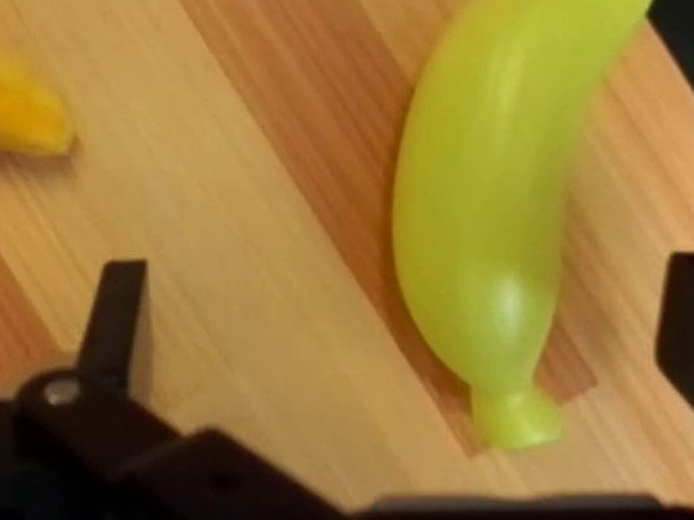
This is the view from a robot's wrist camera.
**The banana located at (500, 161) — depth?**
About 196 millimeters

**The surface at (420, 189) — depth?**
About 202 millimeters

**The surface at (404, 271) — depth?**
About 210 millimeters

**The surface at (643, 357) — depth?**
About 227 millimeters

